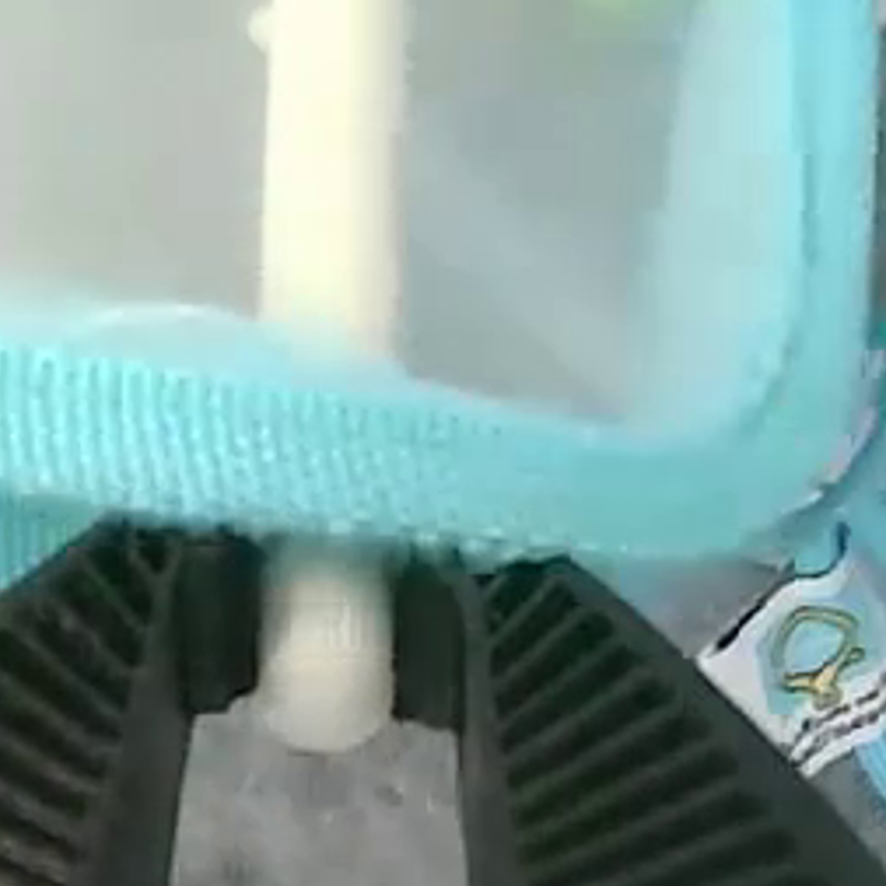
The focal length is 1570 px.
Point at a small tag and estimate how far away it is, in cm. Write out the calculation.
Location: (810, 667)
Edge pixels: (768, 600), (882, 733)
Apparent span = √((882 − 768)² + (733 − 600)²) = 175 px
Real span ≈ 2.4 cm
Distance = focal length × real span / apparent span = 1570 × 2.4 / 175 = 21.5 cm
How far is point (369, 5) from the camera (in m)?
0.14
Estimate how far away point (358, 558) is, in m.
0.13
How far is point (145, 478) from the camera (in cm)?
12.1
